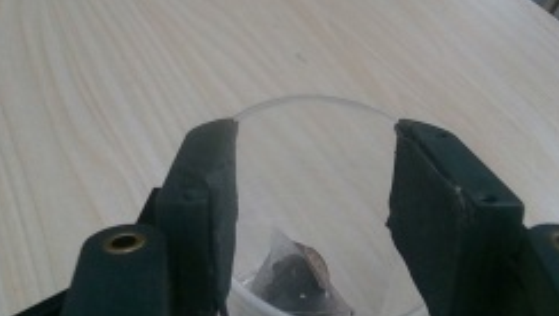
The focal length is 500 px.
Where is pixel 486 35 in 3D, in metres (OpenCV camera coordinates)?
(0.142, -0.084, 0.338)

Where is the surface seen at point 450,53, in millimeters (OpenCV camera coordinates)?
(110, -68, 319)

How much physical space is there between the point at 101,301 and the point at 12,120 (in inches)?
8.44

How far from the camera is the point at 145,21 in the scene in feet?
0.98

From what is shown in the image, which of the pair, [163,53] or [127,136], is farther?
[163,53]

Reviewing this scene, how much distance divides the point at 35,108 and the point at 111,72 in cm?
4.4

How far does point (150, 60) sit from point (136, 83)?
0.02 meters

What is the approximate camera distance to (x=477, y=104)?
29.4 centimetres

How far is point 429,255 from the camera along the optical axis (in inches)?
3.61

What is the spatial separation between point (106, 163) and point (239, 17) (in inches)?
5.32

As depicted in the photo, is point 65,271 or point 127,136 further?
point 127,136

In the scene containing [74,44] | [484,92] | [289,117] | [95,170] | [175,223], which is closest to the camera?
[175,223]

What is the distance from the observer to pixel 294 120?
0.554ft

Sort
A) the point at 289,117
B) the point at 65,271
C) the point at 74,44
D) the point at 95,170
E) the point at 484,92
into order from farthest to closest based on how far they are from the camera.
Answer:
1. the point at 484,92
2. the point at 74,44
3. the point at 95,170
4. the point at 65,271
5. the point at 289,117

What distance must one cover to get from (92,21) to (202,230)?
0.25 m

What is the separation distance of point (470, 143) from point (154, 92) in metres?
0.17

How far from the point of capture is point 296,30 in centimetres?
31.3

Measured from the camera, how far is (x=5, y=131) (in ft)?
0.78

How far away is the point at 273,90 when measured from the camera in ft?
0.91

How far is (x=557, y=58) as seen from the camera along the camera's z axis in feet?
1.09

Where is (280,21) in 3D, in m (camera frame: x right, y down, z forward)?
(0.001, -0.088, 0.318)

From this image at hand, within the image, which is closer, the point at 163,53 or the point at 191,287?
the point at 191,287

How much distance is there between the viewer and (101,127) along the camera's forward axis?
0.24 metres
